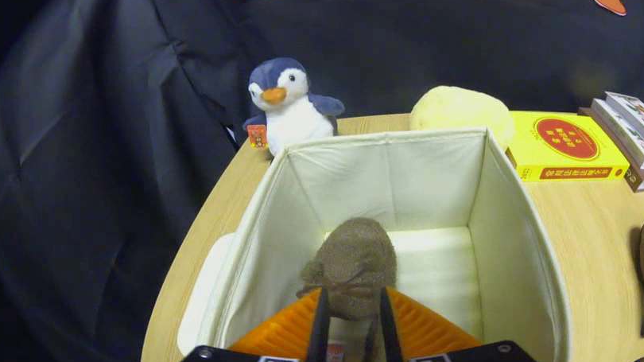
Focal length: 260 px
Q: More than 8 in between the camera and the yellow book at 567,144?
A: yes
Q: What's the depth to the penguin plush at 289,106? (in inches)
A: 15.9 in
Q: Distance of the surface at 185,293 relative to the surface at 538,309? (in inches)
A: 16.9 in
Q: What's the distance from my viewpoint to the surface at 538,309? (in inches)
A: 3.4 in
